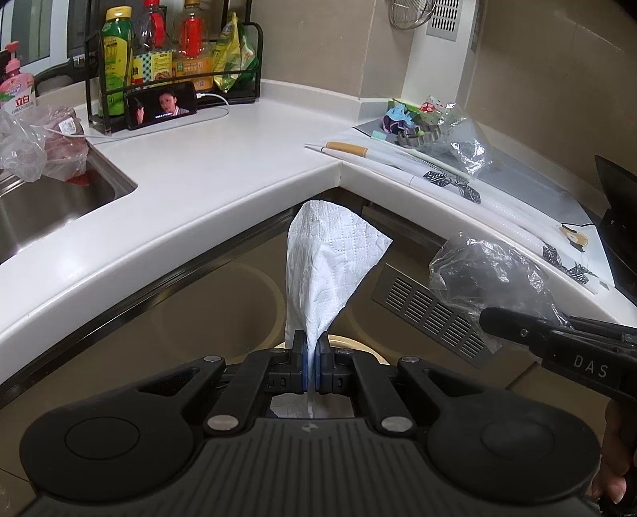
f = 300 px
Input: How far away does the spot at (86, 124) sit from the point where this was shot?
Output: 48.0 centimetres
Input: I'd like the distance from the camera to the spot at (420, 272).
Output: 41.9 centimetres
Input: Estimate depth: the spot at (152, 238).
Output: 22.7 centimetres
Input: Report the point-to-point distance between the phone @ (161, 104) and the spot at (152, 238).
Output: 44.5 centimetres
Input: Which is further off, the smooth shiny white tabletop @ (223, 159) or the spot at (254, 119)?
Output: the spot at (254, 119)
Input: is the camera less than 27 centimetres away from the phone @ (161, 104)
Output: no
